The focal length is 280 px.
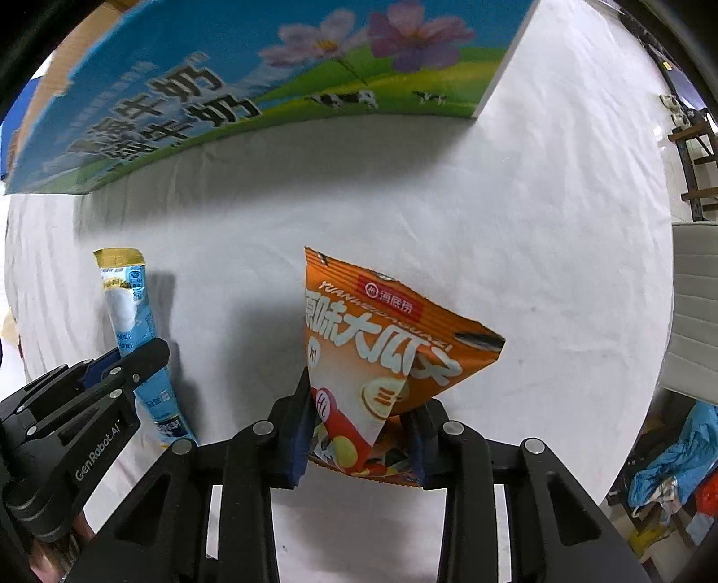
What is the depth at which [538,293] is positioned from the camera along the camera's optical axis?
115 mm

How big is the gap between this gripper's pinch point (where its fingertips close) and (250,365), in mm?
63

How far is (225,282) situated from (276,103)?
0.322ft

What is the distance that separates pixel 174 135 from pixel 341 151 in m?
0.106

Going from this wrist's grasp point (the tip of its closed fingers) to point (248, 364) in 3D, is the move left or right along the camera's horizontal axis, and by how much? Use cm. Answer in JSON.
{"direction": "left", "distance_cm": 6.2}

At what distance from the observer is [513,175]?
10.9cm

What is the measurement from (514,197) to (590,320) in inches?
3.16

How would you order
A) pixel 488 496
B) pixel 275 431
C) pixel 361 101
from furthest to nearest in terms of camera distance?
pixel 361 101
pixel 275 431
pixel 488 496

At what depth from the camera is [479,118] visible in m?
0.106

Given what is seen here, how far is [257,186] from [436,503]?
0.699ft

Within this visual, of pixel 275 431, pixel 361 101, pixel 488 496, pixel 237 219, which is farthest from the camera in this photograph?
pixel 237 219

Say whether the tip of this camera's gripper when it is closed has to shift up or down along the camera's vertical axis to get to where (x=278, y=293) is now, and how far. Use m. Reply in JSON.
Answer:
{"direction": "up", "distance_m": 0.041}

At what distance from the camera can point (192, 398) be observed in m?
0.155

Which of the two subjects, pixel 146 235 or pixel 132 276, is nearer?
pixel 132 276

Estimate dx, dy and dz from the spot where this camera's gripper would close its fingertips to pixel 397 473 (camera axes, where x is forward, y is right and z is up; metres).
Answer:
(-0.048, 0.012, -0.023)

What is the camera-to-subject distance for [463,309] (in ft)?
0.401

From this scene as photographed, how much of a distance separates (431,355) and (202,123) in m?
0.160

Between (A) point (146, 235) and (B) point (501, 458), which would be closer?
(B) point (501, 458)

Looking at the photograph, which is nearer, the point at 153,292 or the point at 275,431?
the point at 275,431

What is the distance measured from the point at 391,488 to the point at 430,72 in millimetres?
209

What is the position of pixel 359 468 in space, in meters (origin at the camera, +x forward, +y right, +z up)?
(0.080, 0.000, -0.055)

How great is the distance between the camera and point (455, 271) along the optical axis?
0.120m

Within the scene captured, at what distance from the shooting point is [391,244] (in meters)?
0.123

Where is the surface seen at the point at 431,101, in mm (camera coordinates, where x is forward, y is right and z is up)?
(100, 34, 93)

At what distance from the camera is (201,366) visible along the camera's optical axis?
150 millimetres

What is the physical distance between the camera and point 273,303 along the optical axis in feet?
0.446

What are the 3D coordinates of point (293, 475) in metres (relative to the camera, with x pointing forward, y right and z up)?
(0.062, -0.017, -0.046)
